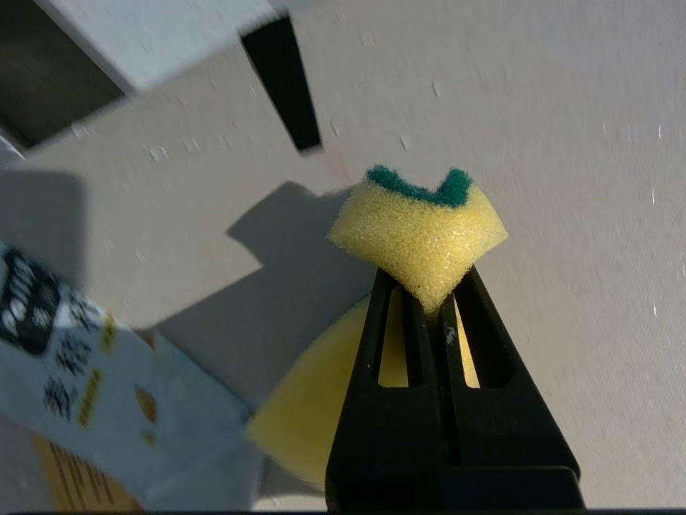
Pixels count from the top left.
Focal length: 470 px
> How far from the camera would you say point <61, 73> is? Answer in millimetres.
355 mm
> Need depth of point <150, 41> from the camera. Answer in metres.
0.355 m
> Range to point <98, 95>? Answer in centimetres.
35.4 cm
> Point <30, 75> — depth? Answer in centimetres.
37.1 cm
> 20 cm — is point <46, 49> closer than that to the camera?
no
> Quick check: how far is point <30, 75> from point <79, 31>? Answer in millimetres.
72 mm
